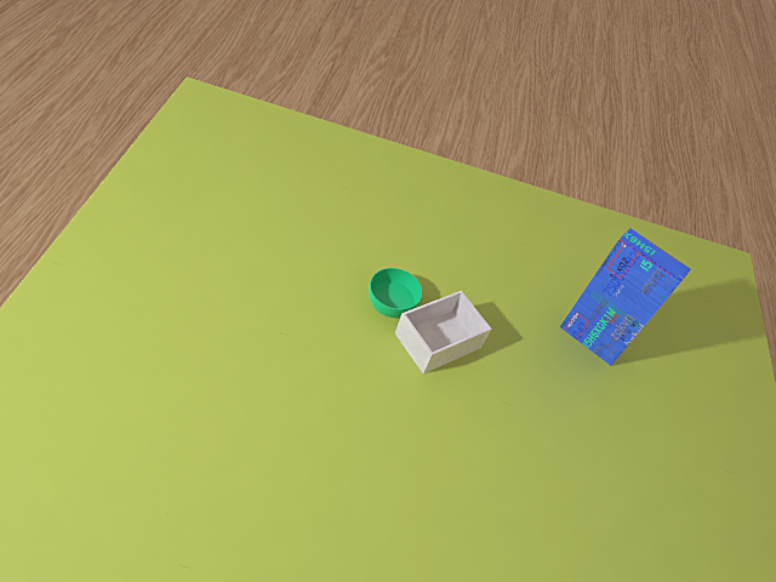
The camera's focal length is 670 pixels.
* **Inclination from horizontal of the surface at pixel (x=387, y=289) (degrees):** 0 deg
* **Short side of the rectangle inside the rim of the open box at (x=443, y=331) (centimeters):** 6.8cm
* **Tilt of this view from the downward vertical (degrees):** 41 deg
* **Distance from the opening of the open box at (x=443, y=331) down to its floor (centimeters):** 4.4cm
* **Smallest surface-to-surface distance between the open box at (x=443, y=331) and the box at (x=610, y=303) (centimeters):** 14.2cm
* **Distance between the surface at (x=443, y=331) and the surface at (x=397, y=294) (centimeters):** 9.0cm
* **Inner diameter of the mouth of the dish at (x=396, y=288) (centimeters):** 7.5cm
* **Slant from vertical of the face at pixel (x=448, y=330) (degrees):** 90 deg
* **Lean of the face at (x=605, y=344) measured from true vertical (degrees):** 0 deg
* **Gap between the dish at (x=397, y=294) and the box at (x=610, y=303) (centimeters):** 22.2cm
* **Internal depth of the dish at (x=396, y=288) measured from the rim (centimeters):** 2.5cm
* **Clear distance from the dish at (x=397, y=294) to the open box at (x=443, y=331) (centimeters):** 1.4cm
